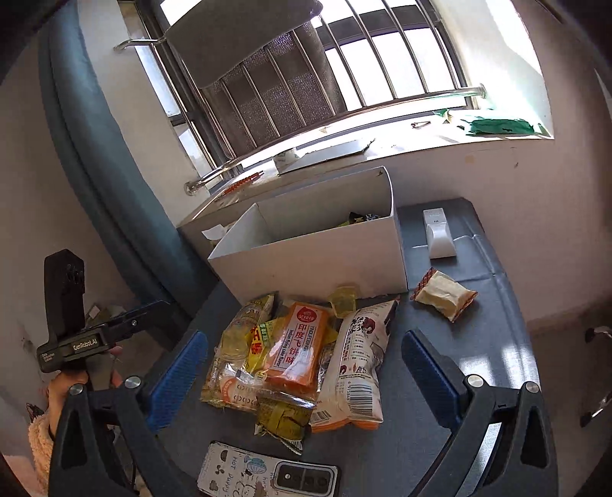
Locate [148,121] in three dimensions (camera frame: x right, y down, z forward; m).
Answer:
(-0.629, -0.588, 0.684)

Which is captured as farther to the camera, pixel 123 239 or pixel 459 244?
pixel 123 239

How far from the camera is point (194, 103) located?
91.5cm

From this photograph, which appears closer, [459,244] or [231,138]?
[459,244]

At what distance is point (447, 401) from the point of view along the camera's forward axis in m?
0.060

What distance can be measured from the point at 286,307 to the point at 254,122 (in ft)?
2.939

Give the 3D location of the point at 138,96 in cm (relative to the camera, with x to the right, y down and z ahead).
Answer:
(-68.2, -70.7, 61.4)

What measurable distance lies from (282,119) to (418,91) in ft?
1.832

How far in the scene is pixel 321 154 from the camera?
2.262 ft

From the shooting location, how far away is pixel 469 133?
0.385 m

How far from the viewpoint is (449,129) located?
1.514ft

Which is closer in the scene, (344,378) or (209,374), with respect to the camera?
(344,378)

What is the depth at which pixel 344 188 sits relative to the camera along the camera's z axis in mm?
430

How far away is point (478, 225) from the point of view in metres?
0.334

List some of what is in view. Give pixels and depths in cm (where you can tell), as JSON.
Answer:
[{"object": "small beige packet", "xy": [444, 293], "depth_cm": 25.0}, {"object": "white bag", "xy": [356, 367], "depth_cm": 18.2}, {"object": "white box", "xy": [325, 260], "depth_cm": 29.8}, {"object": "phone", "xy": [268, 474]}, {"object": "orange packet", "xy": [300, 352], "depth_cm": 25.1}]

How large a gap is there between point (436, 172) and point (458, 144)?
0.083m

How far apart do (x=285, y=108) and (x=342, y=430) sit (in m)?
1.017

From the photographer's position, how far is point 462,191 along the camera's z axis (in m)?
0.414
